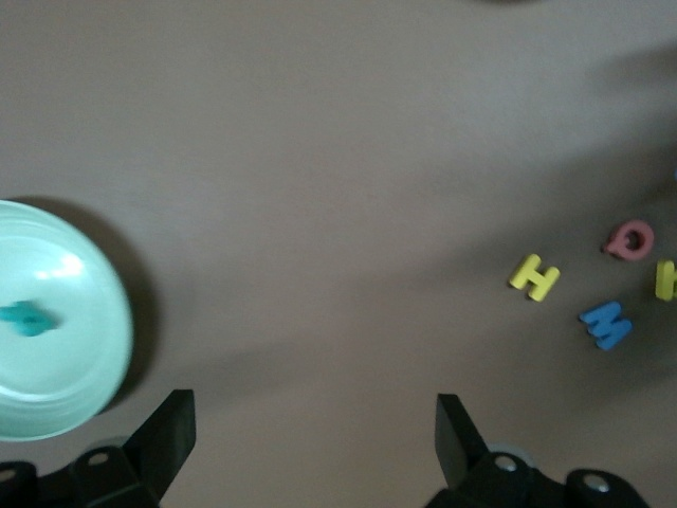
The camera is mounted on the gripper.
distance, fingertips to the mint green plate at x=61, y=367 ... 11.6 inches.
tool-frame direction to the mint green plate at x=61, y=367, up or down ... Down.
